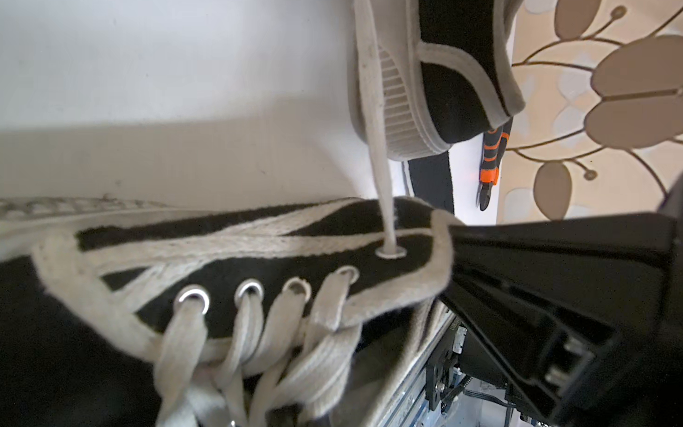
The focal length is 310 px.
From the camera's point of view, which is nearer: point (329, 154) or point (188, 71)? Point (188, 71).
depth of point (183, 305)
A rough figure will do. 3 in.
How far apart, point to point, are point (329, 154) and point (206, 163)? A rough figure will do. 3 in.
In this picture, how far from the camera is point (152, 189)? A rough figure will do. 4 in.
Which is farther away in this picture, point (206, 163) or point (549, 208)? Point (549, 208).
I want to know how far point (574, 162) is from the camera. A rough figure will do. 24 in.
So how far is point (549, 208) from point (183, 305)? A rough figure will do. 28 in.
